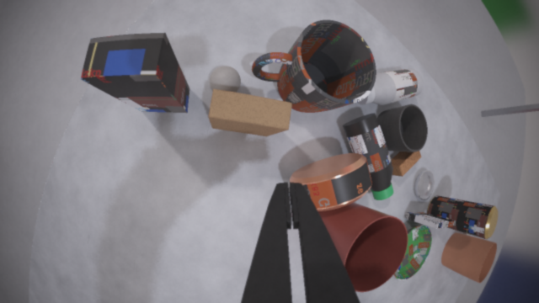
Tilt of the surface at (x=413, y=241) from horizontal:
0 deg
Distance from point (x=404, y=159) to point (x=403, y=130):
5.7 centimetres
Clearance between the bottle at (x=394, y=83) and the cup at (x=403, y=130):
0.8 centimetres
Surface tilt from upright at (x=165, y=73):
0 deg
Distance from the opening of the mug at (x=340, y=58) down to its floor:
8.8 centimetres
